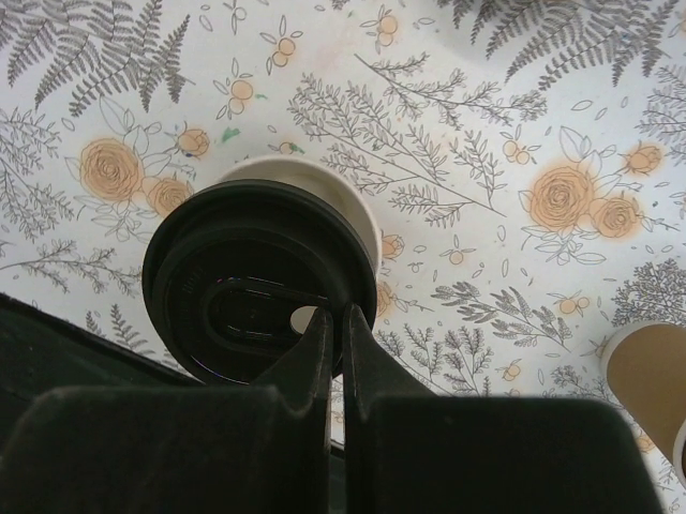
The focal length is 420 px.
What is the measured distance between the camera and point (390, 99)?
10.04 inches

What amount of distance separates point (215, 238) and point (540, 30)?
0.231m

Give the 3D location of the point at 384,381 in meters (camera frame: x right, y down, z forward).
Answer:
(0.008, 0.023, 0.082)

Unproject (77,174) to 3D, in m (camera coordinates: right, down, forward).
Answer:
(-0.169, -0.056, 0.265)

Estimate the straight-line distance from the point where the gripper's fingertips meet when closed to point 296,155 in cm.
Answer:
14.8

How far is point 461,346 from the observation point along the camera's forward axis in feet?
0.989

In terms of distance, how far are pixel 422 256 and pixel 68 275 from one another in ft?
0.791

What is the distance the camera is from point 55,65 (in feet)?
0.813

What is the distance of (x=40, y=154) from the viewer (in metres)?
0.262

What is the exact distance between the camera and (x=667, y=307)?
29.5 centimetres

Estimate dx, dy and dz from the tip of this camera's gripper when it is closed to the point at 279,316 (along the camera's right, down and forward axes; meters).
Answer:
(-0.021, 0.000, 0.000)

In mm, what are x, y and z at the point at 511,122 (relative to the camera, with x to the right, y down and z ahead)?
(104, -86, 259)

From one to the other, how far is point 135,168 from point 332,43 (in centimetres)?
14.5

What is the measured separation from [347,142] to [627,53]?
0.175 meters

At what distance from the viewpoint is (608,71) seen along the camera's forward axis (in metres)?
0.252

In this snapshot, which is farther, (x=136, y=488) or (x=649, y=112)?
(x=649, y=112)

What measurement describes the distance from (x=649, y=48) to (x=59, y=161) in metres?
0.367

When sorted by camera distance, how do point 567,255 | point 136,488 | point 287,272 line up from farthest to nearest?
point 567,255
point 287,272
point 136,488

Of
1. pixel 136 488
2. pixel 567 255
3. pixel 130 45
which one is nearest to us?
pixel 136 488

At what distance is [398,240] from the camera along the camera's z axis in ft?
0.917

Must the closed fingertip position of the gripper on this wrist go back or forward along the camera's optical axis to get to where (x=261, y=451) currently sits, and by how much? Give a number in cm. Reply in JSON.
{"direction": "back", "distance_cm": 11.5}

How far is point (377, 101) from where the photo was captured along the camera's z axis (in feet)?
0.838

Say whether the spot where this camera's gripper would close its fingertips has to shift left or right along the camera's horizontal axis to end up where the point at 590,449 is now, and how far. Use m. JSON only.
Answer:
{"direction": "right", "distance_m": 0.020}

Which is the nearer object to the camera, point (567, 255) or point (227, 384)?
point (227, 384)

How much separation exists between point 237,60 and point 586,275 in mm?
267

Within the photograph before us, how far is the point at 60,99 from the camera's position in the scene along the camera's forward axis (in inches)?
9.96
